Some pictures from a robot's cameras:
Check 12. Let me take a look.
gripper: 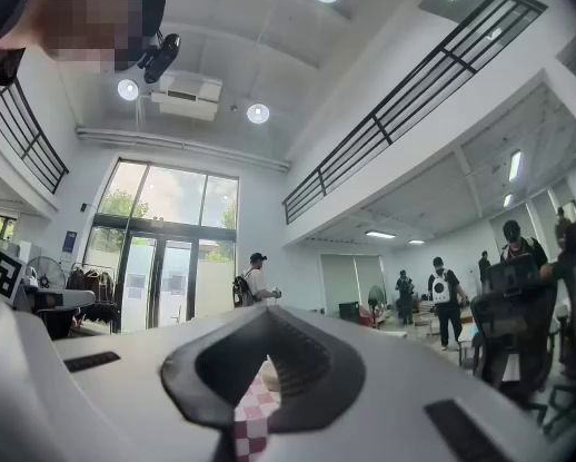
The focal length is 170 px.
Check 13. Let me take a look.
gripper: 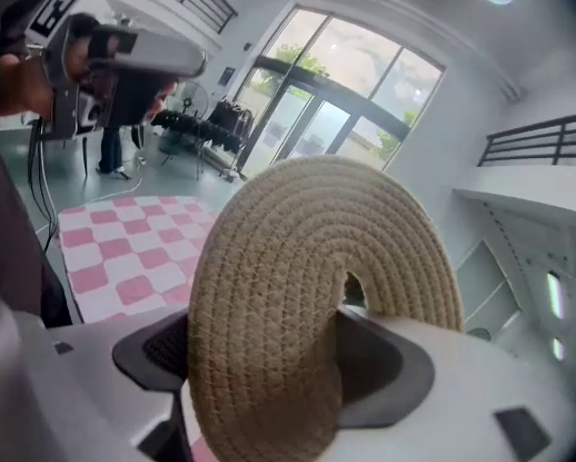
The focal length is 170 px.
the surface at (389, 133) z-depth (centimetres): 257
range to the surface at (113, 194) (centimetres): 130
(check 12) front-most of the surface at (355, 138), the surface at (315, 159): surface at (355, 138)
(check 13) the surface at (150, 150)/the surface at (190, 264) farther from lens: surface at (150, 150)
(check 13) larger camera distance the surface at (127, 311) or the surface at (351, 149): surface at (351, 149)
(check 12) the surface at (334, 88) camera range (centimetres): 303
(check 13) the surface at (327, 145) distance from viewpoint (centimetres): 301
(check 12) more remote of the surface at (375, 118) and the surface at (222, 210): surface at (222, 210)
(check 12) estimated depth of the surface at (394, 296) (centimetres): 606
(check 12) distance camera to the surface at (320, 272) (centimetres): 468
